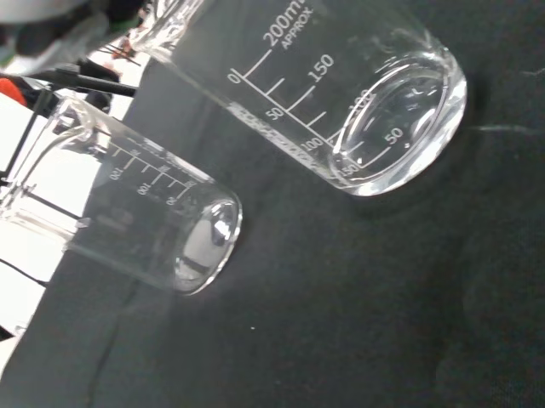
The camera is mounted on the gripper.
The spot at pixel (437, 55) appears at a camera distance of 16.9 cm.
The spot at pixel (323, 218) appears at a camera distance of 20.7 cm.
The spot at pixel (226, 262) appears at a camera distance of 25.3 cm.
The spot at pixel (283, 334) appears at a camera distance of 19.1 cm.
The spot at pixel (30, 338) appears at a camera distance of 46.9 cm.
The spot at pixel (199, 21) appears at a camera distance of 13.8 cm.
